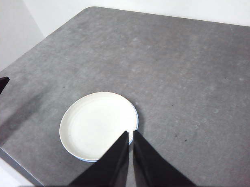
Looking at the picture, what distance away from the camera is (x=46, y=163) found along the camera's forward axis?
46.9 cm

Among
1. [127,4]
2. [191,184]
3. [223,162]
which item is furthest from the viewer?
[127,4]

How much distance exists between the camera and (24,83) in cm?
68.9

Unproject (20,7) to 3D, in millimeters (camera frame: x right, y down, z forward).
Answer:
(-695, -572, 1238)

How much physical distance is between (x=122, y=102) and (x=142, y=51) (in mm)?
259

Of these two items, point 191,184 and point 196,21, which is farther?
point 196,21

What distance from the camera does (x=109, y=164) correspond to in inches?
3.16

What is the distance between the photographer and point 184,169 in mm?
396

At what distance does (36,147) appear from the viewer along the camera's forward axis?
0.506 meters

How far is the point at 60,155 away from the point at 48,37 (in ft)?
2.040

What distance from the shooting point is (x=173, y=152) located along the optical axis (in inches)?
16.72

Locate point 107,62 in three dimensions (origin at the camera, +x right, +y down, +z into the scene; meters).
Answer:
(-0.063, -0.115, 0.682)

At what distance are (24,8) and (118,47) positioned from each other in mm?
928

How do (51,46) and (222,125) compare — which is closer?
(222,125)

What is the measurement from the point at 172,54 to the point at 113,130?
34.9 cm

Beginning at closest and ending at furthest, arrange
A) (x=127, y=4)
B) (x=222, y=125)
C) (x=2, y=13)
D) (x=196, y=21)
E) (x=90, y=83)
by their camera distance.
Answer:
(x=222, y=125) < (x=90, y=83) < (x=196, y=21) < (x=127, y=4) < (x=2, y=13)

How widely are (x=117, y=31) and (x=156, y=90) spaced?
0.387 meters

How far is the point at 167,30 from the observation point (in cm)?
74.4

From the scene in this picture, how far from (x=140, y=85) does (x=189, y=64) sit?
17.9 centimetres

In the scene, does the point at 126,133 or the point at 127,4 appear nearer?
the point at 126,133

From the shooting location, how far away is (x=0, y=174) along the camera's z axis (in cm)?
47.3

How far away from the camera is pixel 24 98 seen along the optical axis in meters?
0.640

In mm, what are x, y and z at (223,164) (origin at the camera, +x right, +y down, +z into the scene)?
(210, 152, 388)
